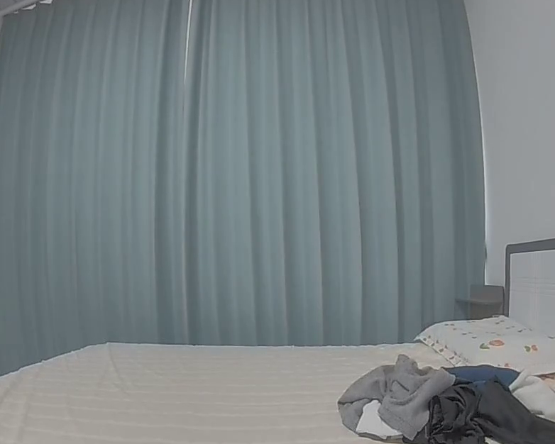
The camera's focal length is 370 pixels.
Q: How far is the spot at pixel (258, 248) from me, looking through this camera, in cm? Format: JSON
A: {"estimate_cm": 200.4}
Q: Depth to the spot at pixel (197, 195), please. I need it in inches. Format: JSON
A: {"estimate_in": 82.3}
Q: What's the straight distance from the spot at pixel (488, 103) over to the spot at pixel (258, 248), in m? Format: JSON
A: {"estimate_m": 1.492}
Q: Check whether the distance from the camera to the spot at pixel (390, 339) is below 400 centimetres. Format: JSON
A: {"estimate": true}
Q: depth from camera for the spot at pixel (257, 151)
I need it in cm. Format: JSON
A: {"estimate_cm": 208.1}
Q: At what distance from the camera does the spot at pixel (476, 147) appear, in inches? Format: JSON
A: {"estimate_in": 76.9}
